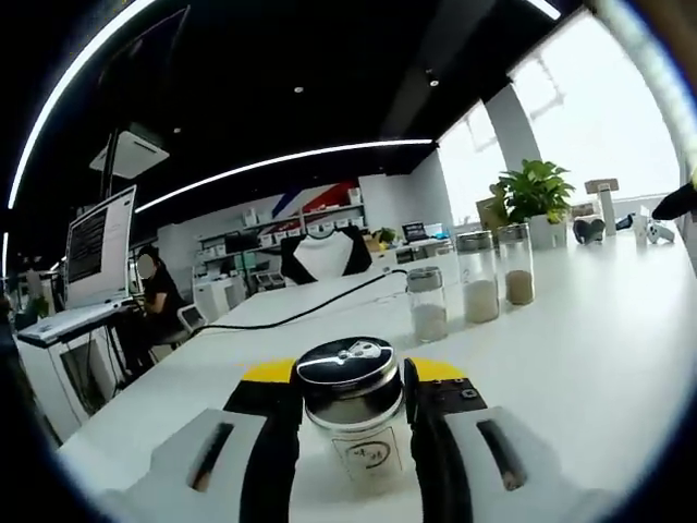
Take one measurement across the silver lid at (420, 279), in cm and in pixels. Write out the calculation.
Actual span ≈ 4.1 cm
Edges: (407, 282), (441, 276)
Span in the image = √((441 − 407)² + (282 − 276)²) = 35 px
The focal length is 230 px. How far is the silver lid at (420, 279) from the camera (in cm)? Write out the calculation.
Depth = focal length × actual span ÷ span in the image = 230 × 4.1 ÷ 35 = 26.9 cm
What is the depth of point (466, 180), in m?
3.336
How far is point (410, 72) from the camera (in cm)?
199.0
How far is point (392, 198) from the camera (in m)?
5.192
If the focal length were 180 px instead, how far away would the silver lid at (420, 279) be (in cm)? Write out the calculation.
Depth = focal length × actual span ÷ span in the image = 180 × 4.1 ÷ 35 = 21.1 cm
